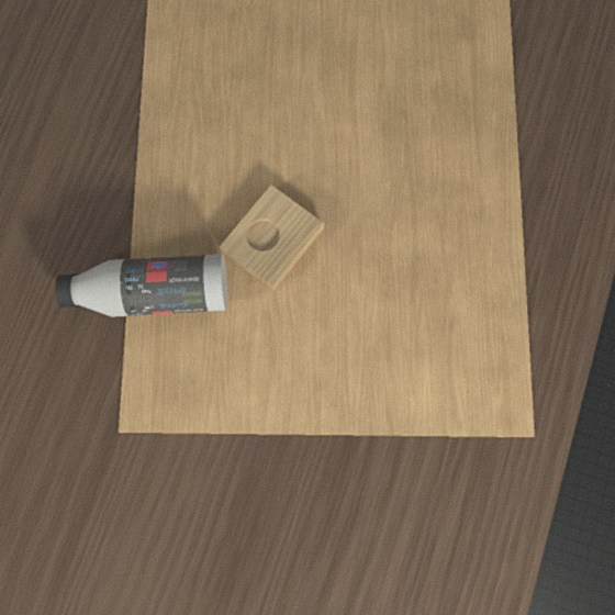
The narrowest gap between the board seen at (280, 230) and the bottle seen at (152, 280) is 0.7cm.
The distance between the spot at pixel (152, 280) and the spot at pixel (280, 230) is 12.8cm.
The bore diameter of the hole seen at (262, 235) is 3.1cm.
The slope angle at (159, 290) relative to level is 24°.
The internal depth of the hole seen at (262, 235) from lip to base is 0.5cm.
